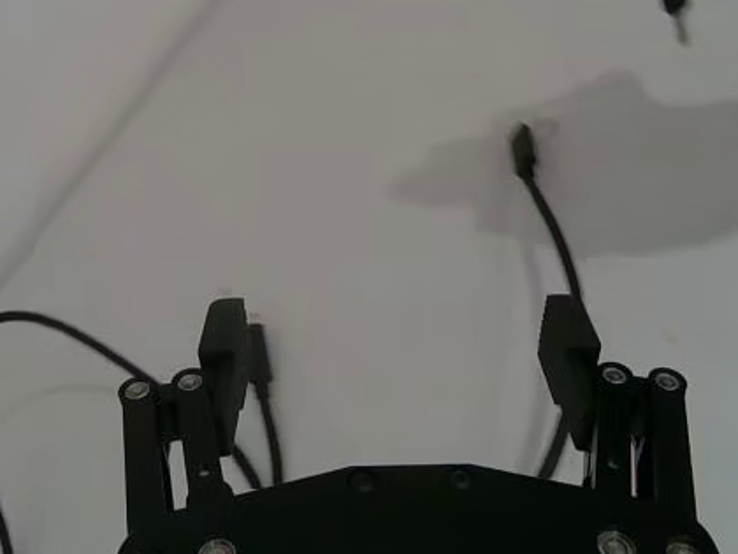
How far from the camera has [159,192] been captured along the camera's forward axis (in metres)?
0.507

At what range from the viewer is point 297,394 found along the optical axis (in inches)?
14.53

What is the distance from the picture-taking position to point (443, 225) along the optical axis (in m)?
0.409

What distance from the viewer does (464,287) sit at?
37.7 centimetres

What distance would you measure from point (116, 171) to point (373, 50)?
0.220 meters

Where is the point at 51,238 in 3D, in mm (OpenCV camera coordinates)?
(-234, -29, 508)

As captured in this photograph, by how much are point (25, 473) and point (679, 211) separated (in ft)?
1.276

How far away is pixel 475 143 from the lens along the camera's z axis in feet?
1.437

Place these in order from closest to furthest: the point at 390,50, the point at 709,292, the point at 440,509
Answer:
the point at 440,509 < the point at 709,292 < the point at 390,50

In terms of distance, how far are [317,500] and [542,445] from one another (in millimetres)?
216

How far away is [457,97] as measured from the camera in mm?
466

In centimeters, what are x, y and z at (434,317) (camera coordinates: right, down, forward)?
(3.5, 2.1, 37.1)

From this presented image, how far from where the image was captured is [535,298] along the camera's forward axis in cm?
35.5

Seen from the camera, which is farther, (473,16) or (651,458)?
(473,16)

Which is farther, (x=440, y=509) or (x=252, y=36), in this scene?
(x=252, y=36)

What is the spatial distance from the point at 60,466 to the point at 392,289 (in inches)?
8.47

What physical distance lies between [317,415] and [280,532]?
0.817 feet

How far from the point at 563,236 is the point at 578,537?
0.907 feet

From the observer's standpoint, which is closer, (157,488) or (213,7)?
(157,488)

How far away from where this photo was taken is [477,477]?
11.9cm

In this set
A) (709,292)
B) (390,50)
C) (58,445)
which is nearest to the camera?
(709,292)

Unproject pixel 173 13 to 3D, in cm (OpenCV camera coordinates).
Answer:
(-16.4, -22.1, 56.7)

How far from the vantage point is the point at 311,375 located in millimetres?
373
